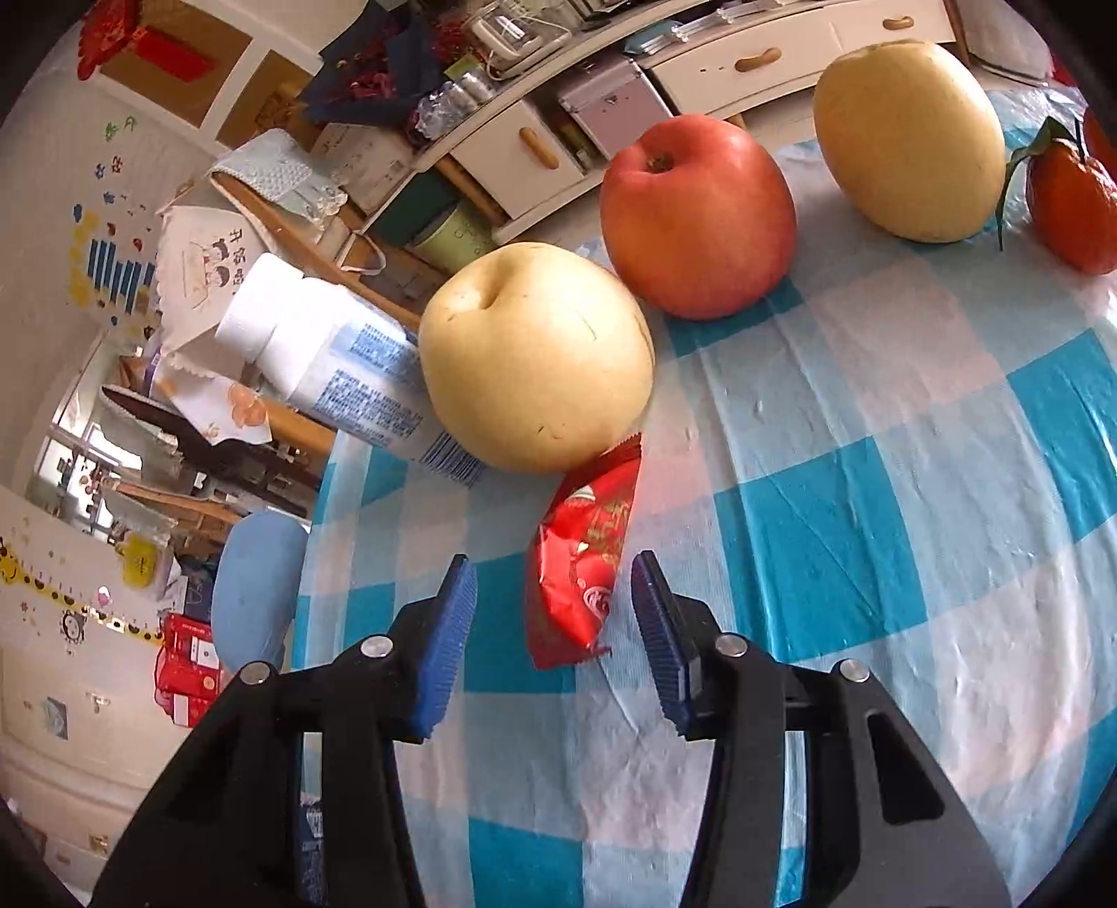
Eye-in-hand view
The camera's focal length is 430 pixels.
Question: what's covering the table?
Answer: A checked tablecloth in blue, white and pale pink.

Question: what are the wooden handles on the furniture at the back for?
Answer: pulling drawers or doors open

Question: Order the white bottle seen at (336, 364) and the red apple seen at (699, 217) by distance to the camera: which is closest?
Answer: the red apple

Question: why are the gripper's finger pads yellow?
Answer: they're blue, not yellow

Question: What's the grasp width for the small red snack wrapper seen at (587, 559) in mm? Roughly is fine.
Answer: about 27mm

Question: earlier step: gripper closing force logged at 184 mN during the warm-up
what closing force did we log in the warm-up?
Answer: The logged closing force was 184 mN.

